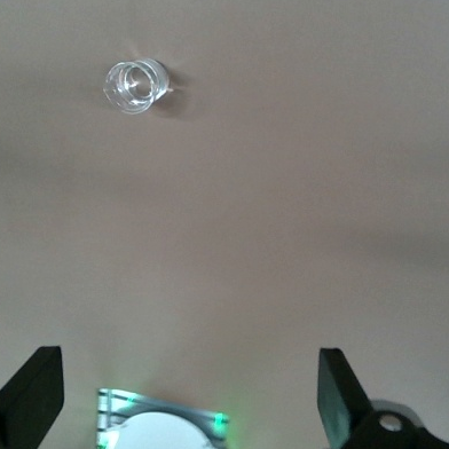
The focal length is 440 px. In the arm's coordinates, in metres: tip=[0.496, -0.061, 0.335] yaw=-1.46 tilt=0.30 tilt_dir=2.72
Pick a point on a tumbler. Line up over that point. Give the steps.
Tumbler: pixel (133, 88)
Where the gripper would land: (258, 139)
Error right in the picture ≈ -0.134 m
Error up in the picture ≈ 0.053 m
Picture right, in the arm's axes = (cos(yaw), sin(yaw)) = (cos(-1.46), sin(-1.46)) = (0.111, -0.994)
Picture up, in the arm's axes = (-sin(yaw), cos(yaw)) = (0.994, 0.111)
Move = error right × picture right + error up × picture up = -0.134 × (0.111, -0.994) + 0.053 × (0.994, 0.111) = (0.038, 0.139) m
New position = tip + move = (0.496, -0.061) + (0.038, 0.139) = (0.534, 0.078) m
Length of the move = √(0.038² + 0.139²) = 0.144 m
Already lined up (within 0.02 m)? 0.144 ≥ 0.02, so no
